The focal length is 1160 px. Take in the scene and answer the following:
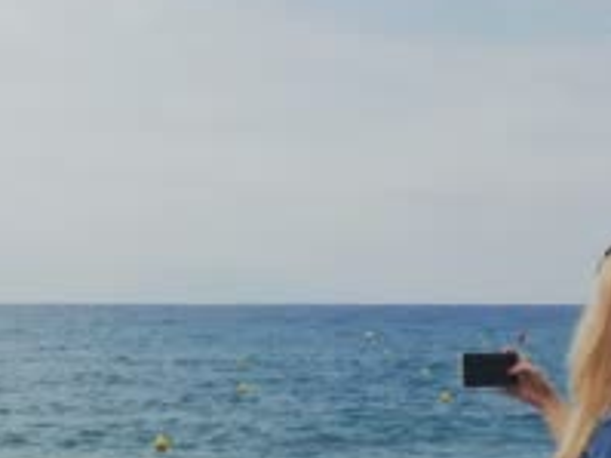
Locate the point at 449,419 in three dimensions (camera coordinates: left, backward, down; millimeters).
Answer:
(-4869, -41015, 6615)

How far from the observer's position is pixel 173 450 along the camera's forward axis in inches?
1242

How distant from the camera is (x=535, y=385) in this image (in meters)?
2.92

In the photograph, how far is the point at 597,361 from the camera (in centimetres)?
257

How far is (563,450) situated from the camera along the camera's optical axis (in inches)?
100

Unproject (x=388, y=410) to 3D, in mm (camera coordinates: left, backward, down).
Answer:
(-3039, -44692, 6911)

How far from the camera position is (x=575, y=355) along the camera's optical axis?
2.60m

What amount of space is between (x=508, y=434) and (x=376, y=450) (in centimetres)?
589

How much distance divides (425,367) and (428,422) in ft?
111

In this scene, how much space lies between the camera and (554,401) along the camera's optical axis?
2879 mm

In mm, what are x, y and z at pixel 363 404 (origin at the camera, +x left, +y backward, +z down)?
(-2246, -47290, 7087)

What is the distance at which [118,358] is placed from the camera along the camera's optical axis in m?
78.4

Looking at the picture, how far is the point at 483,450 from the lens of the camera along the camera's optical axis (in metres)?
32.4

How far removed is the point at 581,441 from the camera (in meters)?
2.54
